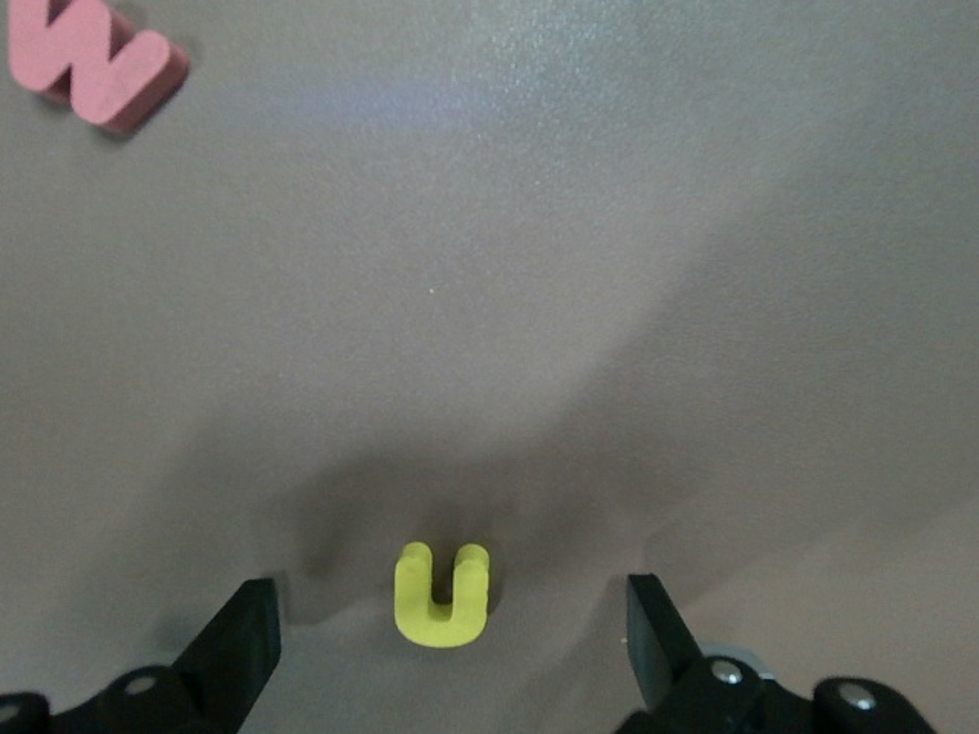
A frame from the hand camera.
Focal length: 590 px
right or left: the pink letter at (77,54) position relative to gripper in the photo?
left

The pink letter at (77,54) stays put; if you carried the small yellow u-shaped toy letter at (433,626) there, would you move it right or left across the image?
left

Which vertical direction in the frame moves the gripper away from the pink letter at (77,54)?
down

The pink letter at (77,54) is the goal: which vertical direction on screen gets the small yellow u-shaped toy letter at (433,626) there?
up

